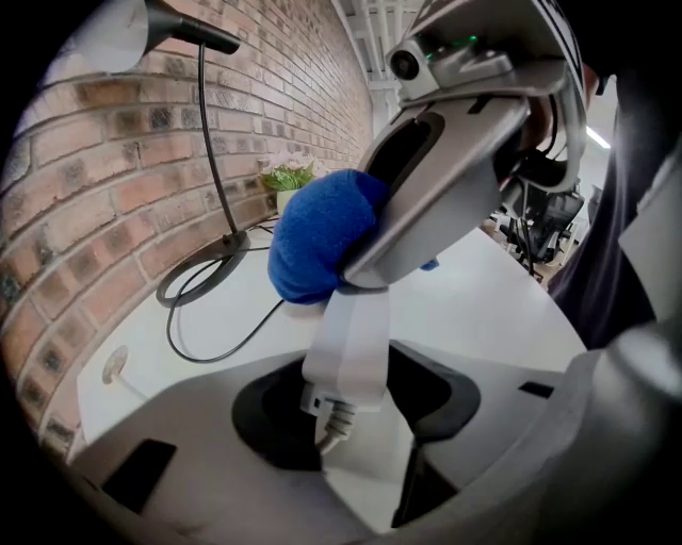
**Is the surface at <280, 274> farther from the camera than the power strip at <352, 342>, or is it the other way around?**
the surface at <280, 274>

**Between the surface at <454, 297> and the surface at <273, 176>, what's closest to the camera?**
the surface at <454, 297>

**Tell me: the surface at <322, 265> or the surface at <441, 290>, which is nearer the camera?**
the surface at <322, 265>

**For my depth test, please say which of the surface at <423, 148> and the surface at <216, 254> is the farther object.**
the surface at <216, 254>

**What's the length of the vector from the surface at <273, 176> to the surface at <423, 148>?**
18.1 inches

